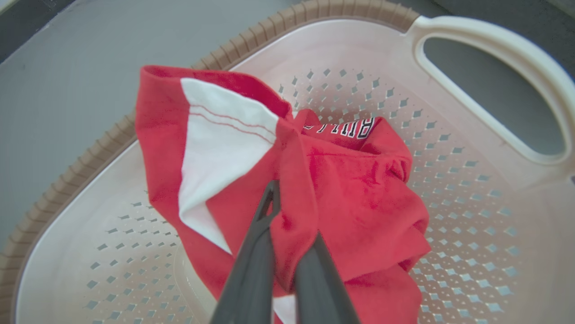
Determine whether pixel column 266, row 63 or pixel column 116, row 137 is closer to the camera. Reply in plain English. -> Of pixel column 266, row 63 and pixel column 116, row 137, the shallower in depth is pixel column 116, row 137.
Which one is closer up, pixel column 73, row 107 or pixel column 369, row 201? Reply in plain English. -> Weighing pixel column 73, row 107 against pixel column 369, row 201 for camera distance, the nearer is pixel column 369, row 201.
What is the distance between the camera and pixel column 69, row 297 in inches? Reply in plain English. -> From where the picture was taken, pixel column 69, row 297 is about 5.8 in away.
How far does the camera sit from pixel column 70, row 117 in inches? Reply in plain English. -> Pixel column 70, row 117 sits 12.9 in from the camera.
